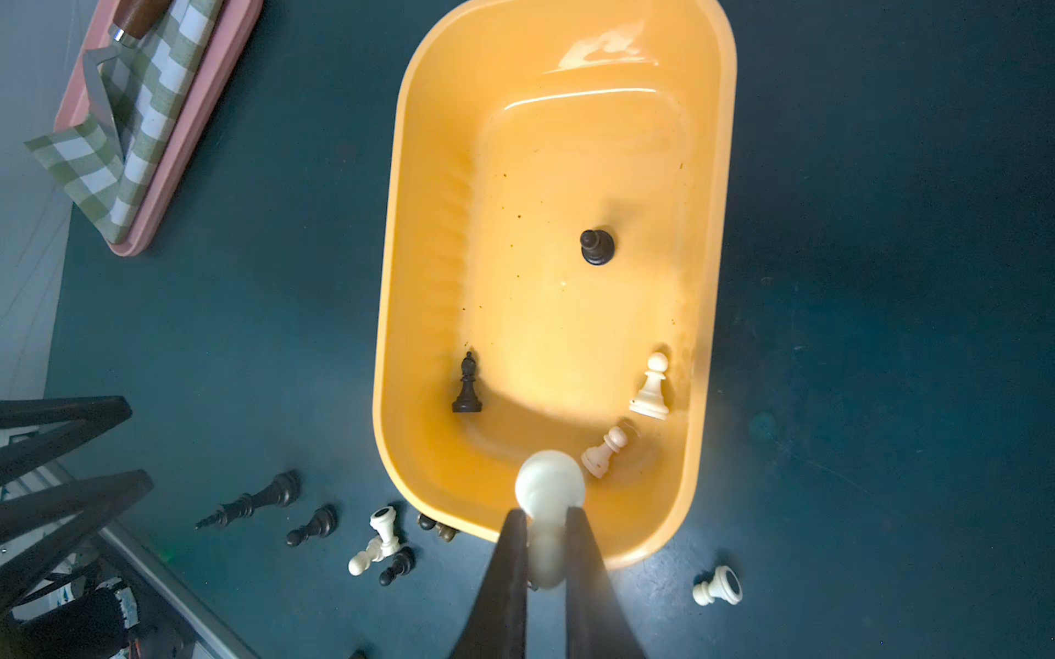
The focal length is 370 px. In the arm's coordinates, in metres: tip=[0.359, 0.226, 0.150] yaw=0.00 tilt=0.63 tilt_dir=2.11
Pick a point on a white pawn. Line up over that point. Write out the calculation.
White pawn: at (646, 403)
Spot straight below the gripper: (609, 434)
Offset right in the picture ~ 0.021 m
Offset up in the picture ~ 0.019 m
Picture right, in the arm's axes = (cos(yaw), sin(yaw)) = (cos(0.00), sin(0.00)) = (1.000, 0.000)
Picture up, in the arm's axes = (-sin(yaw), cos(yaw)) = (0.000, 1.000)
Move = offset right * picture right + offset up * picture up = 0.021 * (1.000, 0.000) + 0.019 * (0.000, 1.000) = (0.021, 0.019) m
New position = tip + move = (0.359, 0.226) + (0.021, 0.019) = (0.380, 0.245) m
Distance to move = sqrt(0.021**2 + 0.019**2) = 0.028 m
Lined up to begin with (within 0.02 m)? 0.028 >= 0.02, so no
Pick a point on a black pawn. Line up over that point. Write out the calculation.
Black pawn: at (324, 520)
Spot straight below the gripper: (609, 434)
Offset right in the picture ~ -0.225 m
Offset up in the picture ~ -0.082 m
Picture right, in the arm's axes = (cos(yaw), sin(yaw)) = (cos(0.00), sin(0.00)) = (1.000, 0.000)
Picture up, in the arm's axes = (-sin(yaw), cos(yaw)) = (0.000, 1.000)
Move = offset right * picture right + offset up * picture up = -0.225 * (1.000, 0.000) + (-0.082) * (0.000, 1.000) = (-0.225, -0.082) m
New position = tip + move = (0.359, 0.226) + (-0.225, -0.082) = (0.134, 0.144) m
Distance to move = sqrt((-0.225)**2 + (-0.082)**2) = 0.239 m
Lined up to begin with (within 0.02 m)? 0.239 >= 0.02, so no
